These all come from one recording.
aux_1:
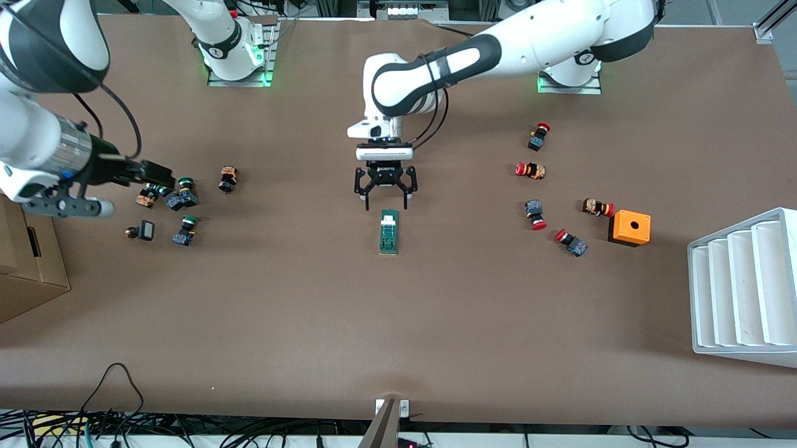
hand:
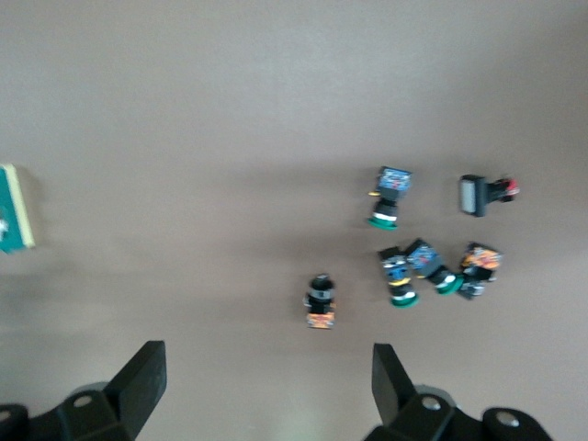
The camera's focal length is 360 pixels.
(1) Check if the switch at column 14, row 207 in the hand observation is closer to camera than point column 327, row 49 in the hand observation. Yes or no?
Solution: no
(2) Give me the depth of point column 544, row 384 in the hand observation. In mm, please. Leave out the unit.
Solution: 543
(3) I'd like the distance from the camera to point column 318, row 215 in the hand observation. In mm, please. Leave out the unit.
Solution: 491
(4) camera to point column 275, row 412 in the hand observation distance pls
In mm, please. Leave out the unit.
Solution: 594
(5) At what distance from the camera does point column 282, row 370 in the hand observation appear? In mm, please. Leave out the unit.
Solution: 568
